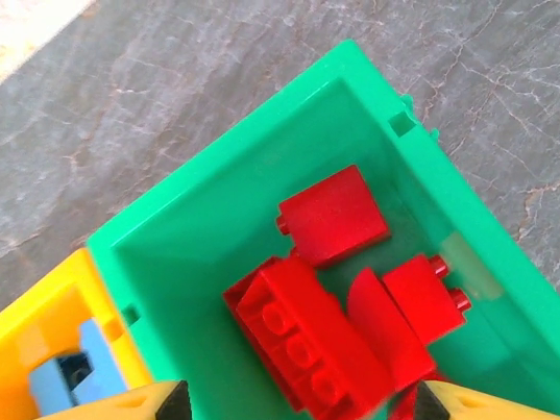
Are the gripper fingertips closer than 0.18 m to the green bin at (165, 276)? Yes.
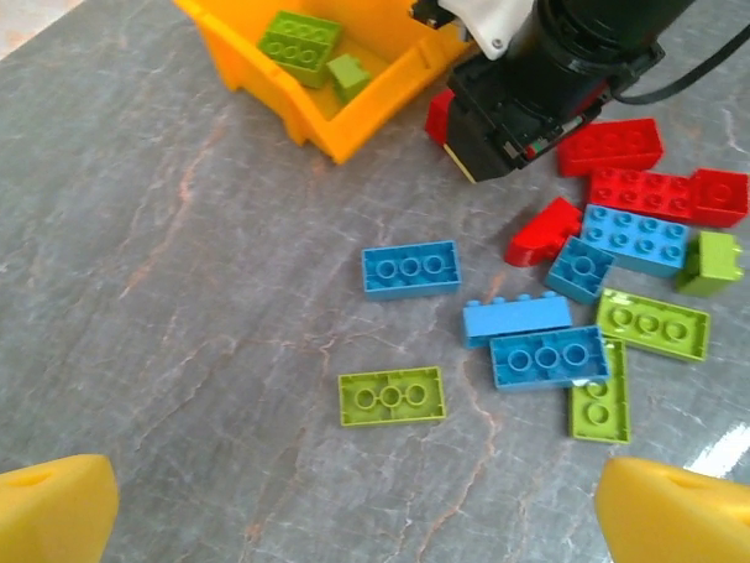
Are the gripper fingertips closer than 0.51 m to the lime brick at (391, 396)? Yes.
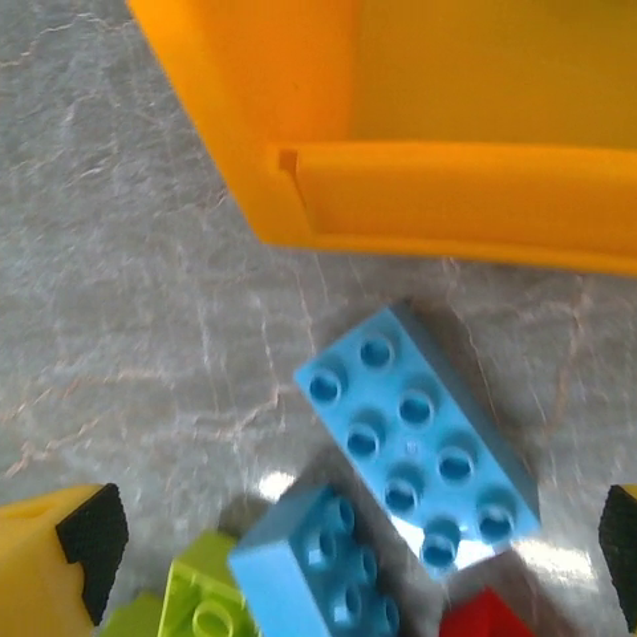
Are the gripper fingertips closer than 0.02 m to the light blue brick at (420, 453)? No.
